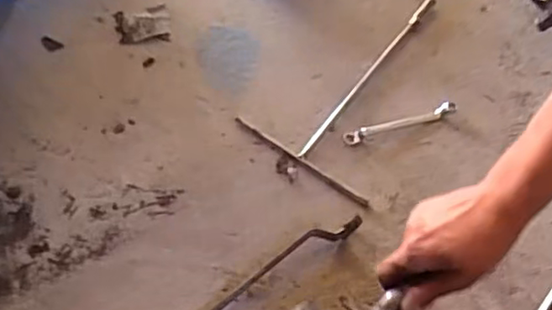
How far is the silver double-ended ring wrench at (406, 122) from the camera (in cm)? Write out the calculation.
Edges: (343, 140), (456, 107)
Physical span across the line of sight ≈ 14.0 cm
Span in pixels = √((456 - 343)² + (140 - 107)²) = 118 px
Focal length ≈ 640 px
Depth = focal length · physical span / span in pixels = 640 · 14.0 / 118 = 75.9 cm
